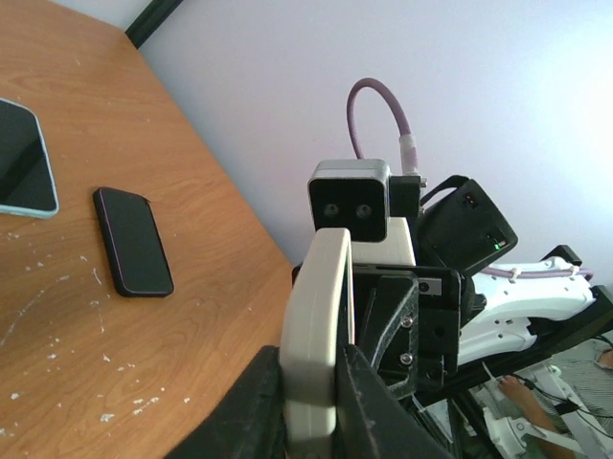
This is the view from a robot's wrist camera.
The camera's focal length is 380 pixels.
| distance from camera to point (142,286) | 0.428 m |
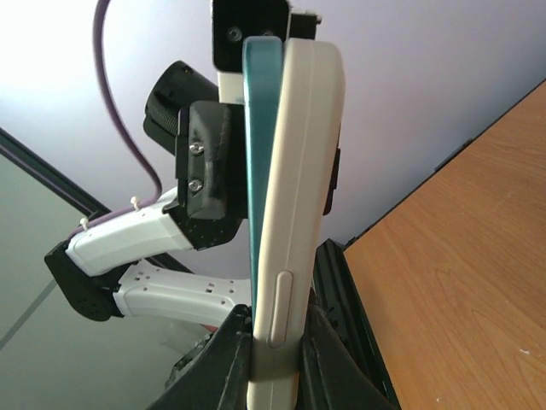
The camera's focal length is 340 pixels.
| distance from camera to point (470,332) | 0.349 m |
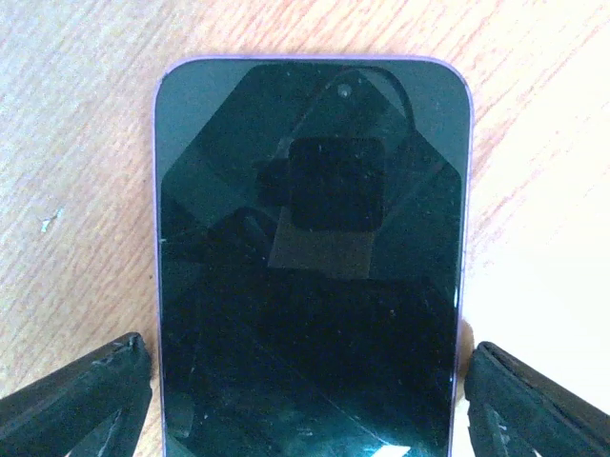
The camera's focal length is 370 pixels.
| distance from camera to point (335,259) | 0.090 m |
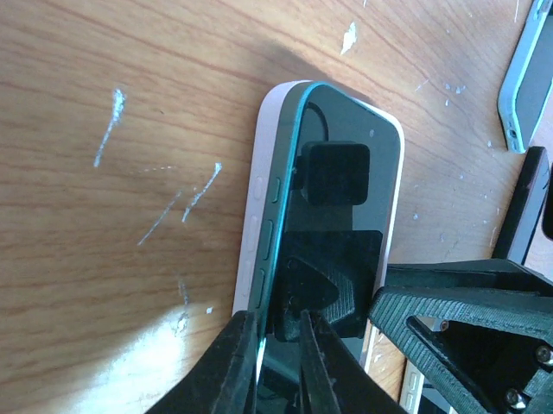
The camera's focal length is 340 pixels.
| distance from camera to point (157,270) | 0.093 m |
